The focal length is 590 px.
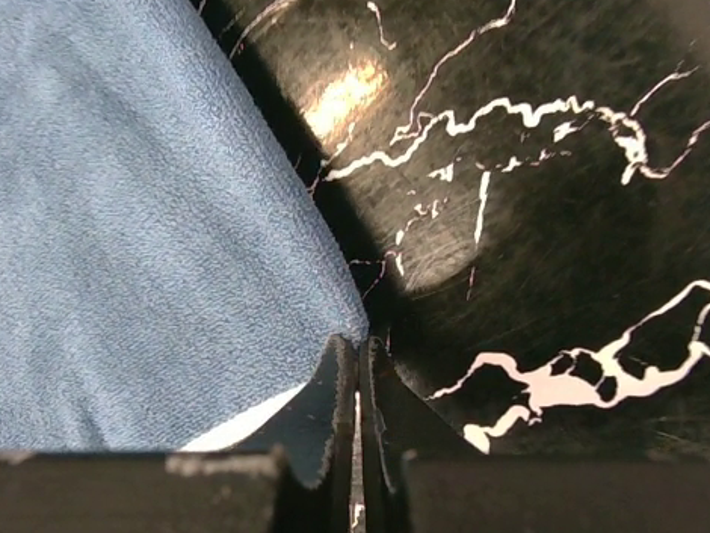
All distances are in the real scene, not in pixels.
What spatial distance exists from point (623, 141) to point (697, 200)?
0.02 meters

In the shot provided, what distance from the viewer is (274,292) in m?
0.16

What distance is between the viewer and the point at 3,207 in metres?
0.19

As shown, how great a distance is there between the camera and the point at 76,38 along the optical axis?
0.17 m

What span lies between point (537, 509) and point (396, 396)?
0.07 m

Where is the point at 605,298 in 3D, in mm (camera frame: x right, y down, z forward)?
(59, 7, 138)

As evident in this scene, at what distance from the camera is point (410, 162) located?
15.1cm

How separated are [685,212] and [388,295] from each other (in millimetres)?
73

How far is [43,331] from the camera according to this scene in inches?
7.50

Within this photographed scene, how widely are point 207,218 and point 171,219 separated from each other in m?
0.01

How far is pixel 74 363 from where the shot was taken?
0.19m

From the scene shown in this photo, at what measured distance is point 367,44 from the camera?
0.15 meters

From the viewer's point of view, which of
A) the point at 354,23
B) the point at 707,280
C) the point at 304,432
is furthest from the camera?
the point at 354,23

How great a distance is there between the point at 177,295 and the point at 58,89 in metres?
0.07

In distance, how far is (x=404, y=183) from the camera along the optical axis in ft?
0.50

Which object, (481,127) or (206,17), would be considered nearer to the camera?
(481,127)

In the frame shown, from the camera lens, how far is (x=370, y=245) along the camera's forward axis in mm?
158

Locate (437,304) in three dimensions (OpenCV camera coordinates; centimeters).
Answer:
(2.1, 1.0, 15.3)

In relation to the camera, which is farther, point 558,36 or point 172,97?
point 172,97

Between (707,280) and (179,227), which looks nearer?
(707,280)

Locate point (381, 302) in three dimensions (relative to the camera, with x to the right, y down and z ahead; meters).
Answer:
(0.007, 0.010, 0.159)

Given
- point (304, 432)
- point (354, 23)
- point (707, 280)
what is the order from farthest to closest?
point (354, 23) → point (707, 280) → point (304, 432)

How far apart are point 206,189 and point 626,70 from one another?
0.11 metres
